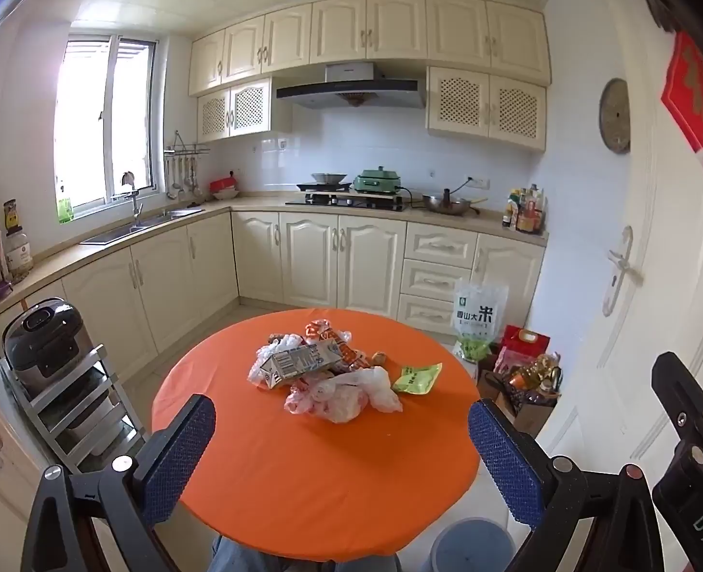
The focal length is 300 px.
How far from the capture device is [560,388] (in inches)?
40.47

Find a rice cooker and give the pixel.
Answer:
[46, 347]

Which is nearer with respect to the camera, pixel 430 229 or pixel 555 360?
pixel 555 360

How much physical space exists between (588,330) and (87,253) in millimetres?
2267

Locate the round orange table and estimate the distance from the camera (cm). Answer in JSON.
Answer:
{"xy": [292, 482], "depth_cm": 33.7}

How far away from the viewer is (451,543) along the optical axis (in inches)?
27.61

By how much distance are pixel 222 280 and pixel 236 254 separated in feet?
0.780

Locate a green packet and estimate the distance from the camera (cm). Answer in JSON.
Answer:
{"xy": [417, 379], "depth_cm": 52.5}

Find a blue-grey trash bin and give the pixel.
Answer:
[473,560]

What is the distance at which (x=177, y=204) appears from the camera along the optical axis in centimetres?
221.0

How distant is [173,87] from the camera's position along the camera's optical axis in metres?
1.806

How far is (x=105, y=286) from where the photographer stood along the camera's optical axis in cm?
120.5

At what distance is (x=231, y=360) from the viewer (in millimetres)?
578

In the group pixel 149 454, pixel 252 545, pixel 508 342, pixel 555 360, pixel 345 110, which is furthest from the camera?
pixel 345 110

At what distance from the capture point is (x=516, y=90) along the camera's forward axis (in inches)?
57.15

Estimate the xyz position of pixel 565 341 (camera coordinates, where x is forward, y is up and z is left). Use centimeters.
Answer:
(107.9, -22.0, -94.5)

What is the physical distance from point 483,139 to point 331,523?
2173mm

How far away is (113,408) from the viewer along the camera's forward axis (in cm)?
69.9

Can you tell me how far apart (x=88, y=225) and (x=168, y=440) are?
7.197 feet

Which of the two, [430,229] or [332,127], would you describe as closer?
[430,229]

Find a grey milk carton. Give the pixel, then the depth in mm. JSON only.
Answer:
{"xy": [297, 362], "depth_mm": 504}

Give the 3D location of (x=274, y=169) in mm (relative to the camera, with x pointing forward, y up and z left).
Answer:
(2563, 1070, 685)
